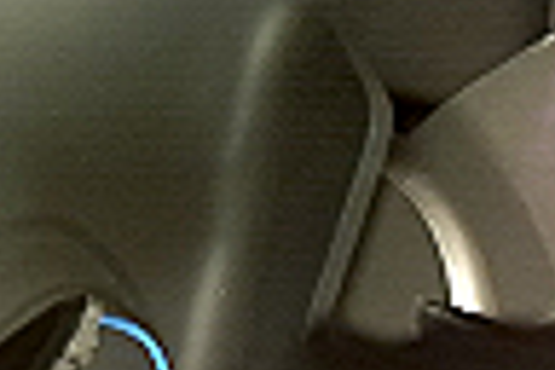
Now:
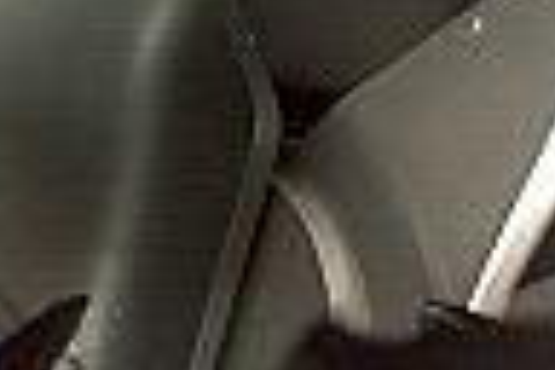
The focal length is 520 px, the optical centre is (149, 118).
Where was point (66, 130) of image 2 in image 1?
[184, 122]
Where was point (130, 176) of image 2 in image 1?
[239, 167]
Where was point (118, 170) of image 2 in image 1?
[228, 161]
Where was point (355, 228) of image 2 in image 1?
[469, 217]
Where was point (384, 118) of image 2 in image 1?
[498, 117]
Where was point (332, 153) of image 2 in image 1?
[442, 149]
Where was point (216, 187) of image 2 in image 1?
[328, 178]
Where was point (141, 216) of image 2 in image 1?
[249, 205]
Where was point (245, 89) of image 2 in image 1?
[359, 88]
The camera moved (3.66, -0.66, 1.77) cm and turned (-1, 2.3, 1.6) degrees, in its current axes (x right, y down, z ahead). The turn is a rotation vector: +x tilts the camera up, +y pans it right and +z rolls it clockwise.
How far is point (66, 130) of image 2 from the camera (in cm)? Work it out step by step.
Same point in image 1: (184, 122)
Lens distortion: small
With the camera's turn undone = (184, 122) rotated by (1, -2.3, -1.6) degrees = (163, 112)
Shift in x = 163 - 66 = 97 px
Pixels from centre = 163 - 149 = 14 px
Depth = (focal length × move right - pixels from centre × move ahead) / shift = (520 × 3.66 - 14 × 1.77) / 97 = (1903.2 - 24.78) / 97 = 1878.42 / 97 = 19.4 cm
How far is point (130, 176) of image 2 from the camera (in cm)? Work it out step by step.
Same point in image 1: (239, 167)
Lens distortion: small
With the camera's turn undone = (239, 167) rotated by (1, -2.3, -1.6) degrees = (219, 155)
Shift in x = 219 - 130 = 89 px
Pixels from centre = 219 - 149 = 70 px
Depth = (focal length × move right - pixels from centre × move ahead) / shift = (520 × 3.66 - 70 × 1.77) / 89 = (1903.2 - 123.9) / 89 = 1779.3 / 89 = 20.0 cm
